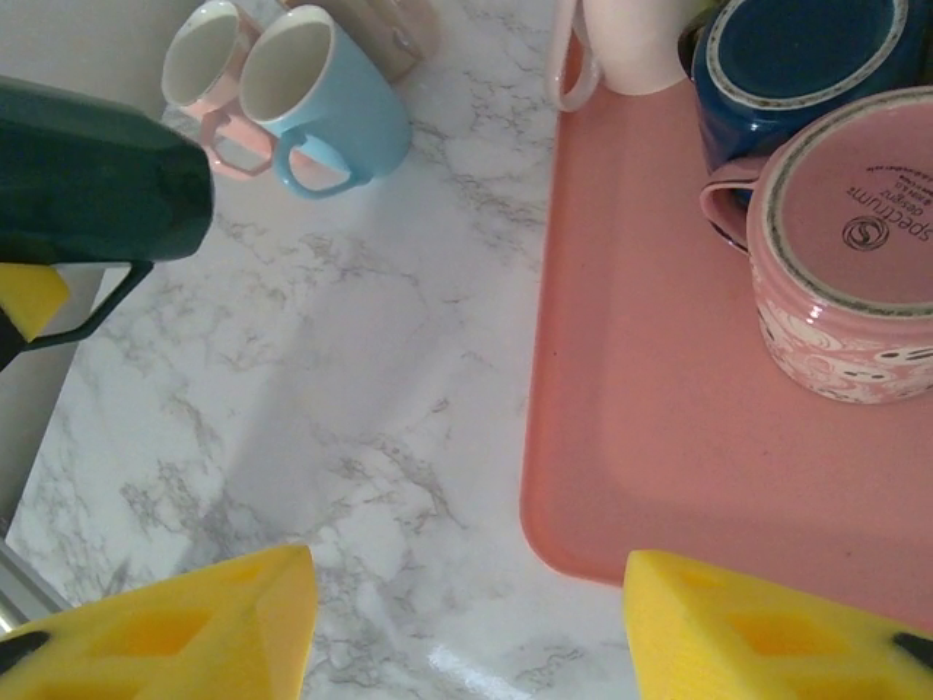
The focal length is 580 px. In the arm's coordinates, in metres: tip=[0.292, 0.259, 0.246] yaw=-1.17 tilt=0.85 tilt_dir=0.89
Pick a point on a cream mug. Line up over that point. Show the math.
Cream mug: pixel (627, 35)
Spot straight below the gripper: (686, 546)
Gap right in the picture: about 0.007 m, ignoring height (the point only appears left of the landing spot because of the viewpoint)
Gap up in the picture: about 0.264 m
Picture right, in the arm's axes = (cos(yaw), sin(yaw)) = (cos(-1.17), sin(-1.17)) = (0.390, -0.921)
Picture up, in the arm's axes = (-sin(yaw), cos(yaw)) = (0.921, 0.390)
Move = gap right * picture right + gap up * picture up = 0.007 * (0.390, -0.921) + 0.264 * (0.921, 0.390) = (0.246, 0.097) m
New position = tip + move = (0.292, 0.259) + (0.246, 0.097) = (0.538, 0.356) m
Distance to move = sqrt(0.246^2 + 0.097^2) = 0.264 m
Lined up to begin with (within 0.02 m)? 0.264 >= 0.02, so no
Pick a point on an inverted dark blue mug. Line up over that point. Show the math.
Inverted dark blue mug: pixel (795, 60)
Spot straight below the gripper: (686, 546)
Gap right in the picture: about 0.075 m
Gap up in the picture: about 0.189 m
Picture right, in the arm's axes = (cos(yaw), sin(yaw)) = (cos(-1.17), sin(-1.17)) = (0.390, -0.921)
Picture up, in the arm's axes = (-sin(yaw), cos(yaw)) = (0.921, 0.390)
Move = gap right * picture right + gap up * picture up = 0.075 * (0.390, -0.921) + 0.189 * (0.921, 0.390) = (0.203, 0.005) m
New position = tip + move = (0.292, 0.259) + (0.203, 0.005) = (0.495, 0.264) m
Distance to move = sqrt(0.203^2 + 0.005^2) = 0.203 m
Lined up to begin with (within 0.02 m)? 0.203 >= 0.02, so no
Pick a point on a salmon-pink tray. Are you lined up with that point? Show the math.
Salmon-pink tray: pixel (656, 439)
Spot straight below the gripper: (686, 546)
Gap right in the picture: about -0.009 m
Gap up in the picture: about 0.054 m
Picture right, in the arm's axes = (cos(yaw), sin(yaw)) = (cos(-1.17), sin(-1.17)) = (0.390, -0.921)
Picture up, in the arm's axes = (-sin(yaw), cos(yaw)) = (0.921, 0.390)
Move = gap right * picture right + gap up * picture up = -0.009 * (0.390, -0.921) + 0.054 * (0.921, 0.390) = (0.046, 0.029) m
New position = tip + move = (0.292, 0.259) + (0.046, 0.029) = (0.338, 0.288) m
Distance to move = sqrt(0.046^2 + 0.029^2) = 0.054 m
Lined up (within 0.02 m)? 0.054 >= 0.02, so no
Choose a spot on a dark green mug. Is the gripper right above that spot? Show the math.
Dark green mug: pixel (95, 166)
Spot straight below the gripper: (686, 546)
Gap right in the picture: about -0.187 m
Gap up in the picture: about 0.151 m
Picture right, in the arm's axes = (cos(yaw), sin(yaw)) = (cos(-1.17), sin(-1.17)) = (0.390, -0.921)
Picture up, in the arm's axes = (-sin(yaw), cos(yaw)) = (0.921, 0.390)
Move = gap right * picture right + gap up * picture up = -0.187 * (0.390, -0.921) + 0.151 * (0.921, 0.390) = (0.066, 0.231) m
New position = tip + move = (0.292, 0.259) + (0.066, 0.231) = (0.358, 0.490) m
Distance to move = sqrt(0.066^2 + 0.231^2) = 0.240 m
Lined up (within 0.02 m)? 0.240 >= 0.02, so no
